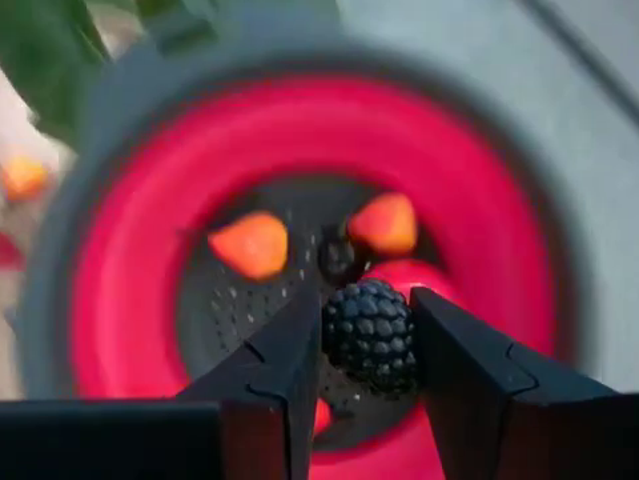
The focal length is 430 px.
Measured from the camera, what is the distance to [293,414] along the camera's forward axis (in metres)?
0.066

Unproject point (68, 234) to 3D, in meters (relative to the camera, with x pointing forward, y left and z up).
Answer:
(0.151, 0.086, 0.002)

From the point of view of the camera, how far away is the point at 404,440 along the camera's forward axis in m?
0.187

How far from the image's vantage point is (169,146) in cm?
17.7

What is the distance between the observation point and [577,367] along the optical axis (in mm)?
154

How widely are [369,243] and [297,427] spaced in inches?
5.69

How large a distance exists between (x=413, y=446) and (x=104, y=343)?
131 millimetres

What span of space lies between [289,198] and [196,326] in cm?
7.9

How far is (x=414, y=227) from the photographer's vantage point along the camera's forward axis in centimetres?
20.8

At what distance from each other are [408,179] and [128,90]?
0.408ft

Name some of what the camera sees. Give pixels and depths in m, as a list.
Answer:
- dark bumpy berry (370, 332): 0.092 m
- red bowl (123, 307): 0.175 m

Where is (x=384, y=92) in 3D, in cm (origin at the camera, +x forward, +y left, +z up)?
(18.1, -2.7, 6.2)

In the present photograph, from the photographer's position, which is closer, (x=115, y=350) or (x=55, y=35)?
(x=115, y=350)

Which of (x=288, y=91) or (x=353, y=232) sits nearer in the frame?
(x=288, y=91)

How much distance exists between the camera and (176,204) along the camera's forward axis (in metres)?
0.193

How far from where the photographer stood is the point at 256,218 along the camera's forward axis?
20.6 centimetres

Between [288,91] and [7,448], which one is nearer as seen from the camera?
[7,448]

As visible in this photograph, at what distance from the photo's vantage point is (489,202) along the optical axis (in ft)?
0.604
